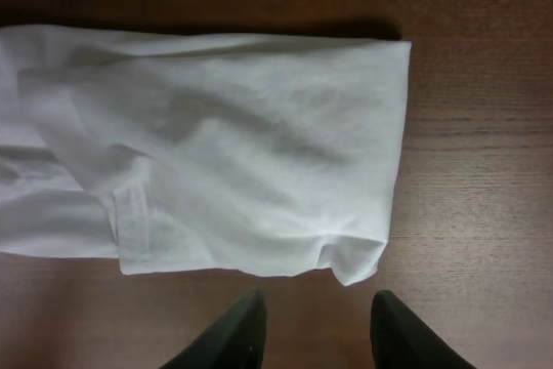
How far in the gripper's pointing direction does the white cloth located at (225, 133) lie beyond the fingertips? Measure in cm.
Looks like 12 centimetres.
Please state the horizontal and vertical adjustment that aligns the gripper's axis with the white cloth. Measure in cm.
Adjust 6 centimetres to the left and 2 centimetres up.
